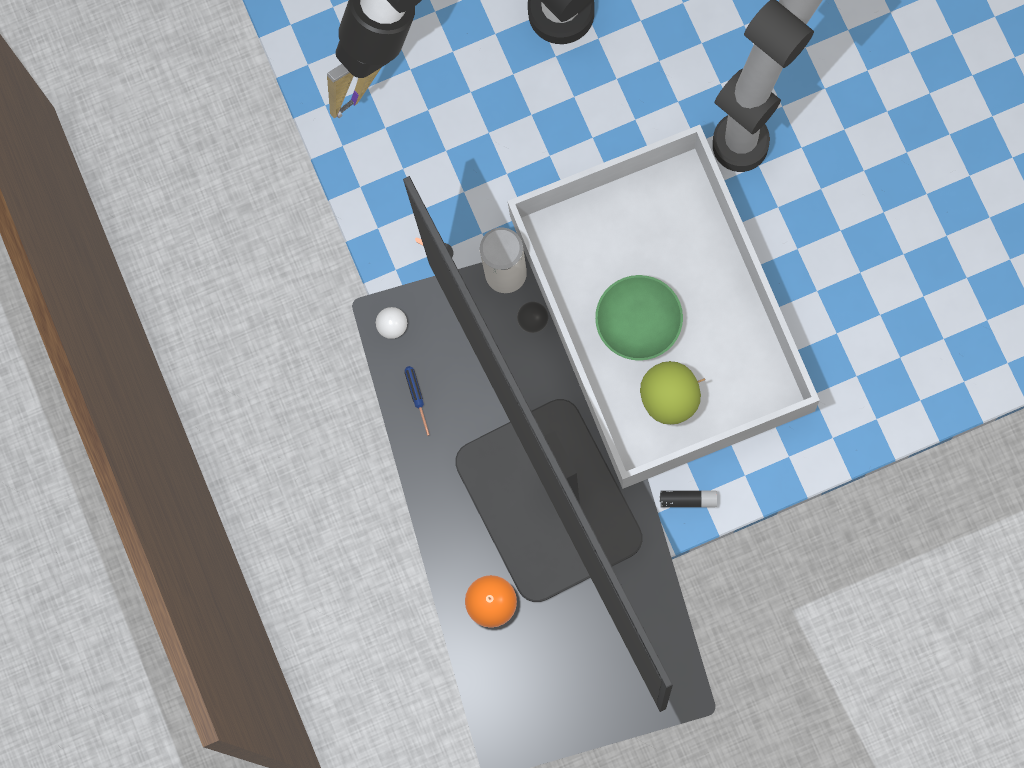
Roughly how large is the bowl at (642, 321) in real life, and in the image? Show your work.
Physical span ≈ 10.9 cm
Opposite edges: (608, 287), (669, 348)
Apparent span = √((669 − 608)² + (348 − 287)²) = 86 px
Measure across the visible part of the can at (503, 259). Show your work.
Physical span ≈ 5.1 cm
Opposite edges: (483, 263), (524, 256)
Apparent span = √((524 − 483)² + (263 − 256)²) = 42 px
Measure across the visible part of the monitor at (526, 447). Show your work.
Physical span ≈ 16.9 cm
Opposite edges: (462, 480), (582, 419)
Apparent span = √((582 − 462)² + (480 − 419)²) = 135 px
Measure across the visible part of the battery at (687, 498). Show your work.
Physical span ≈ 7.0 cm
Opposite edges: (659, 499), (716, 498)
Apparent span = √((716 − 659)² + (499 − 498)²) = 57 px
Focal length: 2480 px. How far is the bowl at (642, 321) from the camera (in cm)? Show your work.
Distance from the camera = focal length × physical span / apparent span = 2480 × 10.9 / 86 = 314.3 cm
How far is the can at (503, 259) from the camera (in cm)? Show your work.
Distance from the camera = focal length × physical span / apparent span = 2480 × 5.1 / 42 = 301.1 cm
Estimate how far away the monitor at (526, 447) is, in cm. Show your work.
Distance from the camera = focal length × physical span / apparent span = 2480 × 16.9 / 135 = 310.5 cm
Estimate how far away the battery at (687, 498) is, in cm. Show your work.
Distance from the camera = focal length × physical span / apparent span = 2480 × 7.0 / 57 = 304.6 cm
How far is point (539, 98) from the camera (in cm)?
320.2
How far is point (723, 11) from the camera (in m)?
3.215
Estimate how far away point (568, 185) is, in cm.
311.1
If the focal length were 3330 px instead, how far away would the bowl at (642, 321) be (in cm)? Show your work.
Distance from the camera = focal length × physical span / apparent span = 3330 × 10.9 / 86 = 422.1 cm
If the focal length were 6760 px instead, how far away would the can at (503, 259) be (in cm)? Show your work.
Distance from the camera = focal length × physical span / apparent span = 6760 × 5.1 / 42 = 820.9 cm
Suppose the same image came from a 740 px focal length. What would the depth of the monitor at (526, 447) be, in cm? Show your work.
Distance from the camera = focal length × physical span / apparent span = 740 × 16.9 / 135 = 92.6 cm
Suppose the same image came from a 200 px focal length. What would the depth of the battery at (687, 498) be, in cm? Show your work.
Distance from the camera = focal length × physical span / apparent span = 200 × 7.0 / 57 = 24.6 cm
